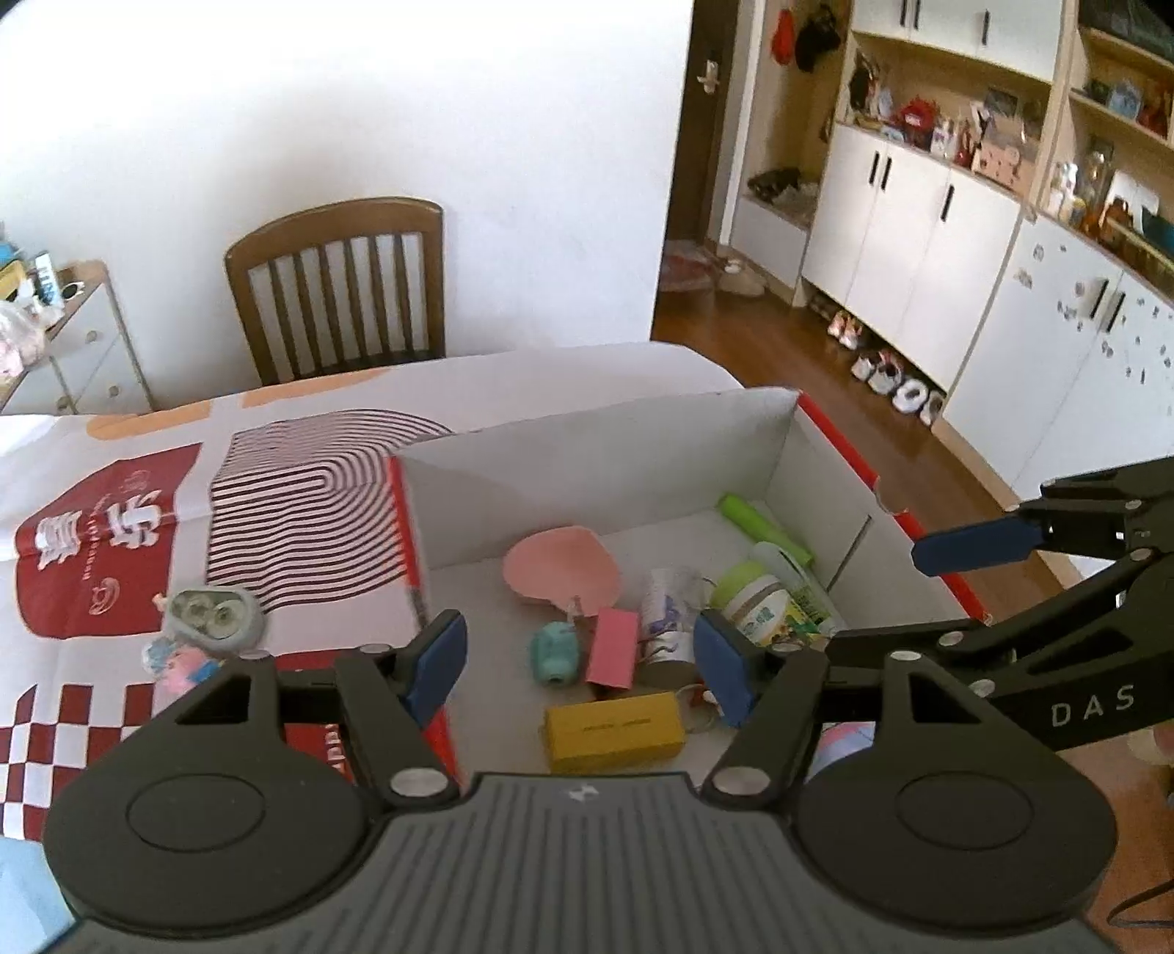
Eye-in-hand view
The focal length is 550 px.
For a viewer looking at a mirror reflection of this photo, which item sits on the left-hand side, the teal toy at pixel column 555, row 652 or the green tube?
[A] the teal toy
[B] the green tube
B
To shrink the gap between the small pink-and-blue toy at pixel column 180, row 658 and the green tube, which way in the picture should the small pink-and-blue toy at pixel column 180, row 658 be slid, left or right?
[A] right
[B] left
A
